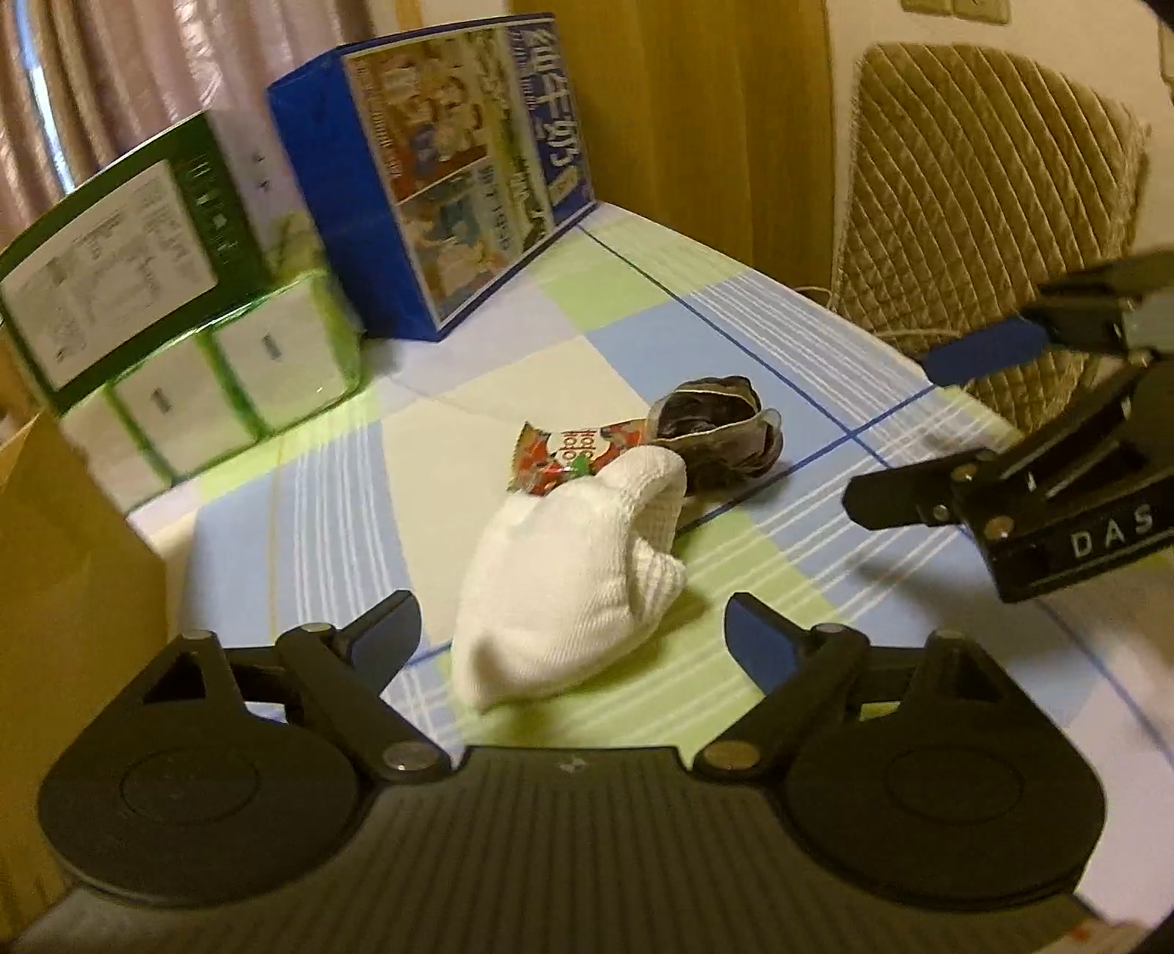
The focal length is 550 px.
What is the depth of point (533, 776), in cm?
5.7
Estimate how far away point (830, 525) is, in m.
0.217
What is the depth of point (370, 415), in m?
0.339
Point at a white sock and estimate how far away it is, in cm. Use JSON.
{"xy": [572, 574], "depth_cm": 16.7}
